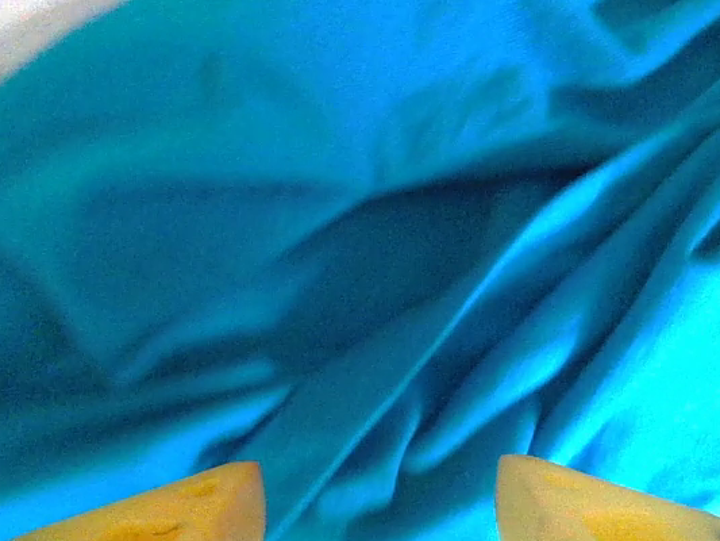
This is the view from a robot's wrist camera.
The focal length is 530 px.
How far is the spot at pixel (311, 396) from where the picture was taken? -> 132 mm.
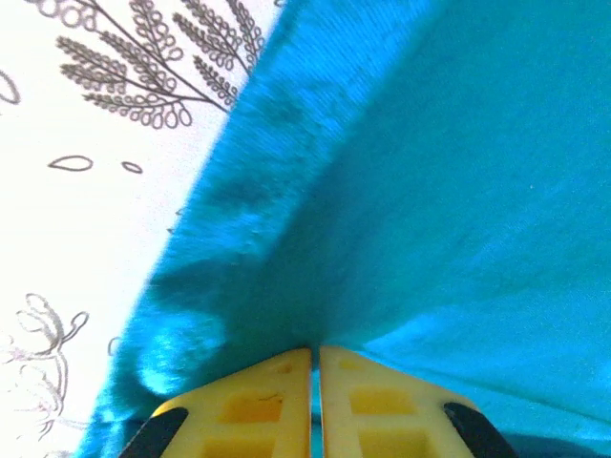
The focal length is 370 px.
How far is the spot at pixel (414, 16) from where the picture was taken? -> 71 mm.
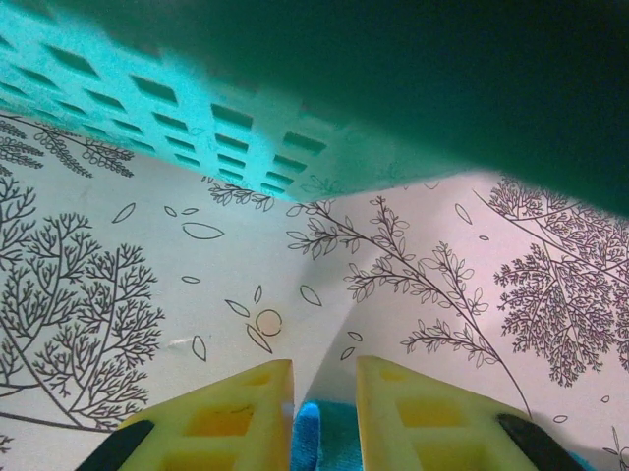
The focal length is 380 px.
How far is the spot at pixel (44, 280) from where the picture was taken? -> 95 mm.
